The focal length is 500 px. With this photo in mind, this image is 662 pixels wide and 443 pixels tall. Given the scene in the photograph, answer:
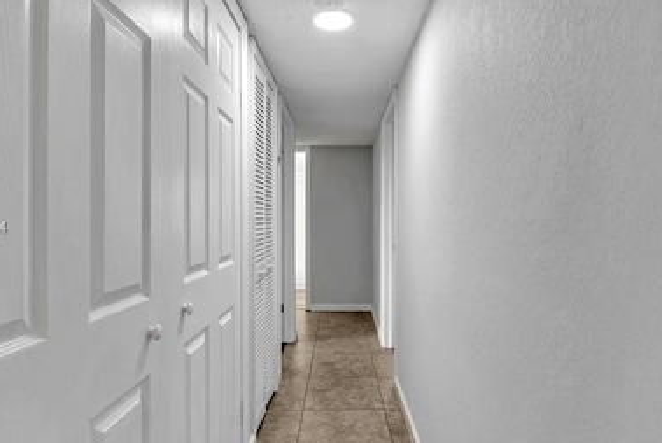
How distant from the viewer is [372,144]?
21.7ft

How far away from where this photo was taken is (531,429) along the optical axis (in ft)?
3.45

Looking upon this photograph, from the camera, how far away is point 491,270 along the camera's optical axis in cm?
136

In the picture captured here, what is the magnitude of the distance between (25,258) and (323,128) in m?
4.78

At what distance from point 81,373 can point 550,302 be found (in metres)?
0.89

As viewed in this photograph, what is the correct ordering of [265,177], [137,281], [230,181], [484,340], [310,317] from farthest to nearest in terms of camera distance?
[310,317] > [265,177] > [230,181] > [484,340] > [137,281]

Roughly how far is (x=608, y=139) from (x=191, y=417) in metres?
1.41

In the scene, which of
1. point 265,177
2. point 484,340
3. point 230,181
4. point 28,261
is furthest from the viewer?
point 265,177

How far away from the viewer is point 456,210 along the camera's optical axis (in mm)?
1807

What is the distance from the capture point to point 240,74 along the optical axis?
2385 millimetres

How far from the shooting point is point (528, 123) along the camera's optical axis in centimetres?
110

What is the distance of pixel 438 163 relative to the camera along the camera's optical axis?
2.16m

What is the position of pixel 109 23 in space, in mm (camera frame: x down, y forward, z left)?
(-398, 1029, 445)

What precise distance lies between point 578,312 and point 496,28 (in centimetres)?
82

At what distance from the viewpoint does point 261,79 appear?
3.02m

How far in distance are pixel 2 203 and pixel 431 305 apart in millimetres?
1876

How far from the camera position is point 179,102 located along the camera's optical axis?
146cm

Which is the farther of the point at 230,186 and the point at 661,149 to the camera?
the point at 230,186

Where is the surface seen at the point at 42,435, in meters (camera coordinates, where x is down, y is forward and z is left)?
(0.34, 0.80, 0.45)

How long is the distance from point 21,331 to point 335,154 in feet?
20.1

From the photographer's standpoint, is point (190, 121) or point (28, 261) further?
point (190, 121)

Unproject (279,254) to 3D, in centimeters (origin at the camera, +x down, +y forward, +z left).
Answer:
(28, 421, 43)
